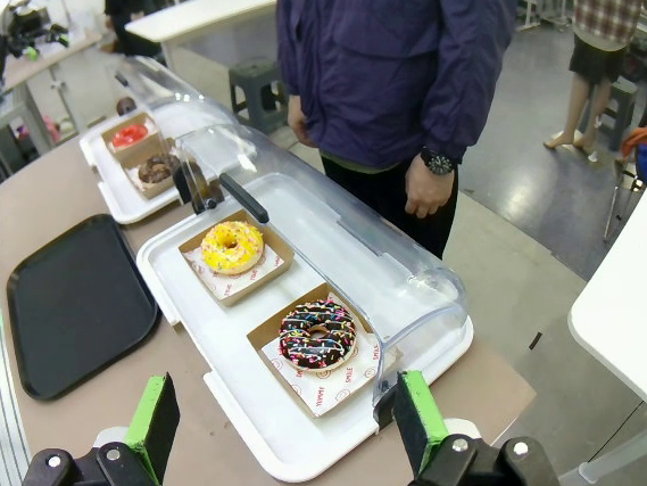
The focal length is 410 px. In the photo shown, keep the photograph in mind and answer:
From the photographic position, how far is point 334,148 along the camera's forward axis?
0.786 m

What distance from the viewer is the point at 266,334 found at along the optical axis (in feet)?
1.666

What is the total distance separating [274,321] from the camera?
0.513 metres

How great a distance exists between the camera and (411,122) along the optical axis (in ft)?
2.343

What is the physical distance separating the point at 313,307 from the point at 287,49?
528 millimetres

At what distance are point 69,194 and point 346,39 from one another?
0.683 m

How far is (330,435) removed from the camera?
43.2cm

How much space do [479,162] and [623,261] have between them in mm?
1685

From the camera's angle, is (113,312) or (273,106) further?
(273,106)

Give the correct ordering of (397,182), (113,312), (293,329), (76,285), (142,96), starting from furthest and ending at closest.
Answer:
(397,182) → (142,96) → (76,285) → (113,312) → (293,329)

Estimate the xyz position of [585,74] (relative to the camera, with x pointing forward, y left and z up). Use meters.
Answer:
(1.728, -1.371, 0.884)

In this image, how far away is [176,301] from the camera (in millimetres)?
579

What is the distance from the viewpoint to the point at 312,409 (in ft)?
1.460

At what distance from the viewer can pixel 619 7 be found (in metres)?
1.336

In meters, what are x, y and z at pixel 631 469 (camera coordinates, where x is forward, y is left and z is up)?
(0.953, -1.050, -0.752)

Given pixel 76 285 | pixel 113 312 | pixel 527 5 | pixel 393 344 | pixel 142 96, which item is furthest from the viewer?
pixel 527 5

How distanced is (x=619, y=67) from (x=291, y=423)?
2.283 meters

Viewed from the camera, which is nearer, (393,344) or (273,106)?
(393,344)

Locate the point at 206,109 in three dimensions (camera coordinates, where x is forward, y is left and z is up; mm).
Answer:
(667, 201, 230)

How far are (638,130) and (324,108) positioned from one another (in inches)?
64.92

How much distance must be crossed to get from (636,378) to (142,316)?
2.356 feet

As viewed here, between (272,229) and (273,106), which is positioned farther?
(273,106)

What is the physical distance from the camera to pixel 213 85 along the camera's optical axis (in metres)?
2.936
